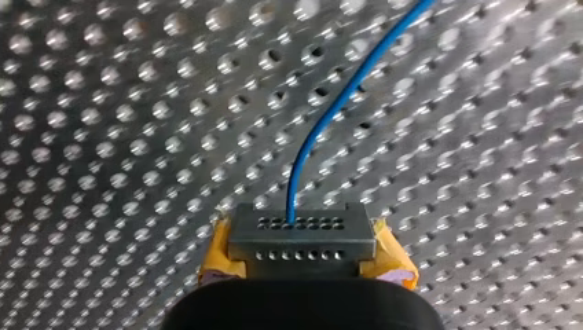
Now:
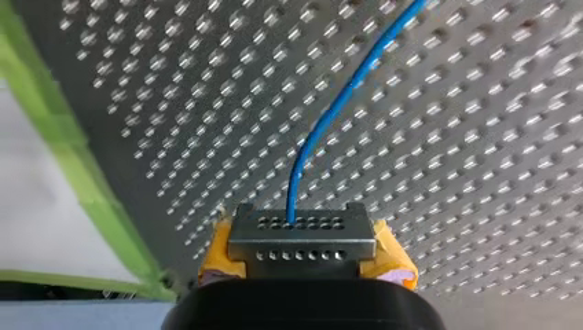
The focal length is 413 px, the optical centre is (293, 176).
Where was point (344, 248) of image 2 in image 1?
moved
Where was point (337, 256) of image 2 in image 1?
moved
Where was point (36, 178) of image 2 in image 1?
out of view
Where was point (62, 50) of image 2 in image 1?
out of view
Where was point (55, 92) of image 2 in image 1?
out of view
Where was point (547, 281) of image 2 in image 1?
out of view
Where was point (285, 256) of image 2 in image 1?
moved
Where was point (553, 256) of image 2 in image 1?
out of view
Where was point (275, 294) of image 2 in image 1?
on the gripper
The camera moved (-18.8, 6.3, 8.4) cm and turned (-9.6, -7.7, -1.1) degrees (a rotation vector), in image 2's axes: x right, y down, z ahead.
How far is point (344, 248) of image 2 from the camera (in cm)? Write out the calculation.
In image 1: it moved, so can't triangulate
Depth by eye ≈ 11.3 cm
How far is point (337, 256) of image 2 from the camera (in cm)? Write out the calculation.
In image 1: it moved, so can't triangulate
Depth by eye ≈ 11.5 cm
